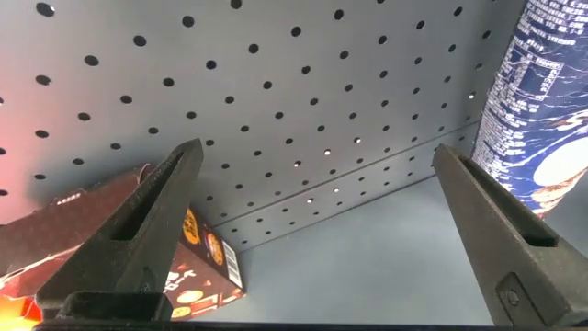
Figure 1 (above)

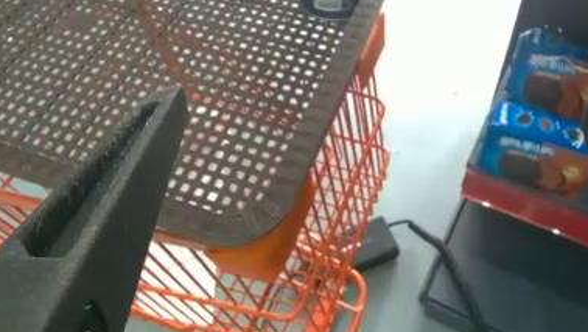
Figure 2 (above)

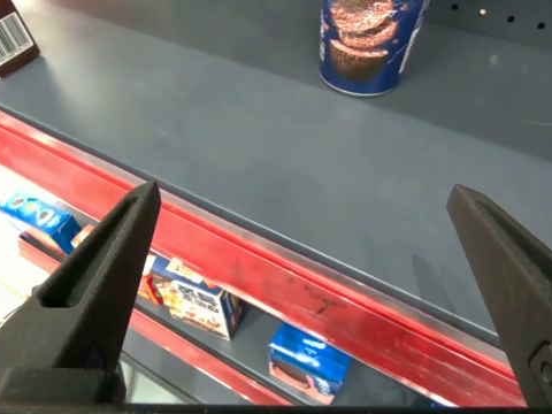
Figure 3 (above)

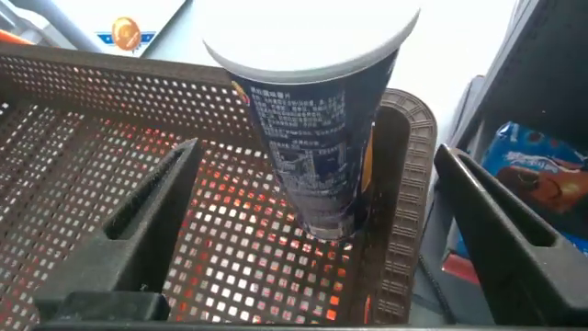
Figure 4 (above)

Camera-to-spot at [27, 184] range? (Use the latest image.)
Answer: 34.3 cm
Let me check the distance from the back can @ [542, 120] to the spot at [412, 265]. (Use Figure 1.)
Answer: 14.9 cm
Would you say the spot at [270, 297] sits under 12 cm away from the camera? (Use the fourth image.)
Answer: No
